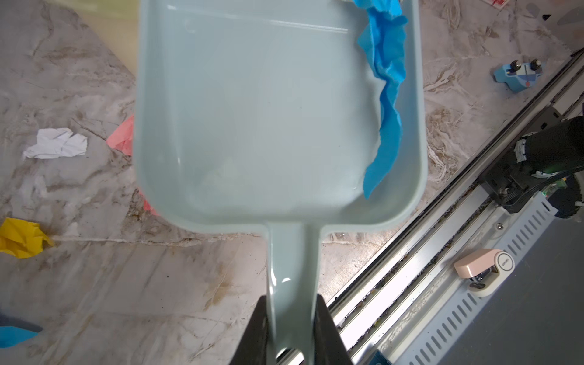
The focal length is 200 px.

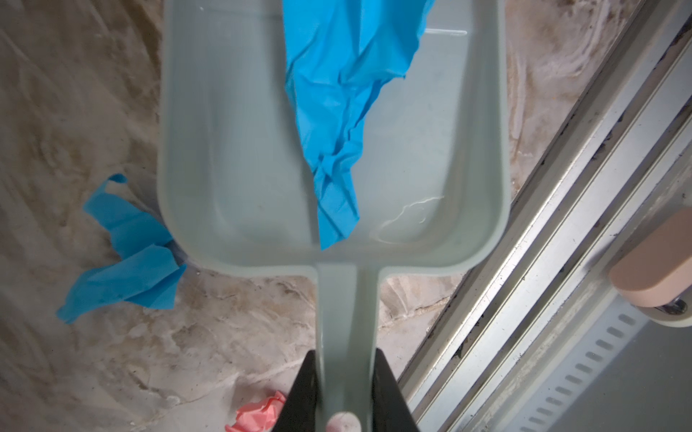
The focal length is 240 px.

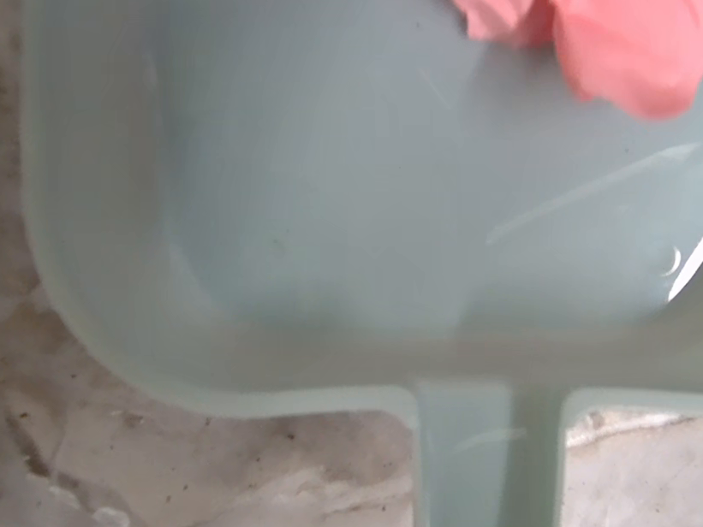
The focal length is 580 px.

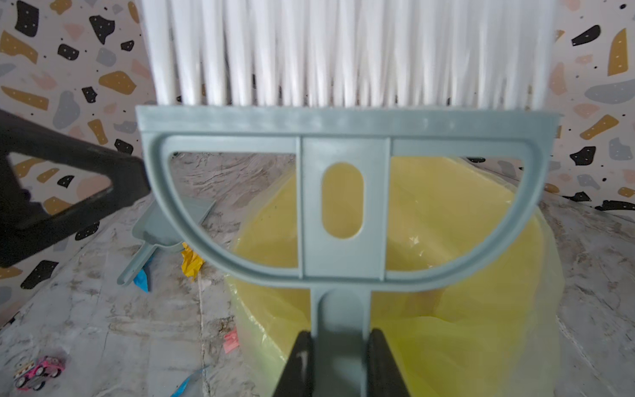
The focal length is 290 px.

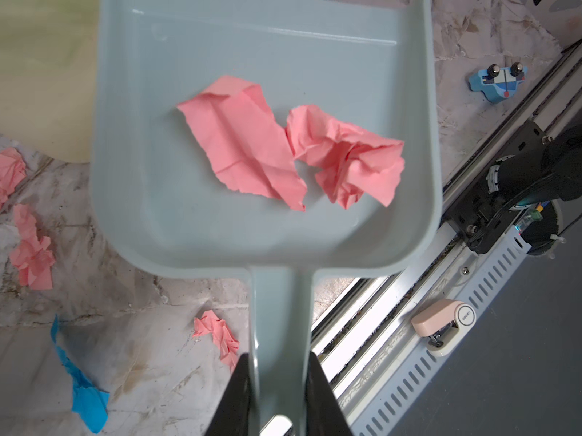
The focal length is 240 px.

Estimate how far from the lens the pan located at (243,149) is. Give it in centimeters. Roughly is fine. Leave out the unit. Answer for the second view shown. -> 10
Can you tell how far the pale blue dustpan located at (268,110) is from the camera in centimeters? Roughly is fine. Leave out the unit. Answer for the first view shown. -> 10
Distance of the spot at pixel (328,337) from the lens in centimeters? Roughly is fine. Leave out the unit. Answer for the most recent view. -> 29
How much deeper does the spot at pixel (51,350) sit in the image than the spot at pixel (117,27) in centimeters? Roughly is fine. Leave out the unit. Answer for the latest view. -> 14
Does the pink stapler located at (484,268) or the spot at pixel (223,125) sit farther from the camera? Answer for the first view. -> pink stapler located at (484,268)
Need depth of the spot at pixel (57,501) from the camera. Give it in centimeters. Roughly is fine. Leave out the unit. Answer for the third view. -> 15
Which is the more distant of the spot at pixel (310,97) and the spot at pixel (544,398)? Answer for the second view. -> spot at pixel (544,398)
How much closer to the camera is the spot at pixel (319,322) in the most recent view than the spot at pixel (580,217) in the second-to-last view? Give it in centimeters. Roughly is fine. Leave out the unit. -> 18
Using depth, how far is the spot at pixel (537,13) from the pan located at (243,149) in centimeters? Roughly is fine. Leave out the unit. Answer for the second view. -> 15
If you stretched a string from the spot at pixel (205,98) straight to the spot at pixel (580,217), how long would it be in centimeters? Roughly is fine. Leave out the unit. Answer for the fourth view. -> 63
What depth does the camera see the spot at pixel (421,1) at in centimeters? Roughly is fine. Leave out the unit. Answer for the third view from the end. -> 10
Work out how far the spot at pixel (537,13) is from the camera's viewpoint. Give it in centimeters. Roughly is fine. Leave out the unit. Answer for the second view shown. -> 11
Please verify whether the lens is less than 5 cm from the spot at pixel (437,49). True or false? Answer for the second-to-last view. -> false
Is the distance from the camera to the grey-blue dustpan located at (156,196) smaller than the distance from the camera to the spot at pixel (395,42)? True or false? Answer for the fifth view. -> true
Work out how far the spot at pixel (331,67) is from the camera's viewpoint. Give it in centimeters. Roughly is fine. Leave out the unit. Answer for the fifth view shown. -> 11
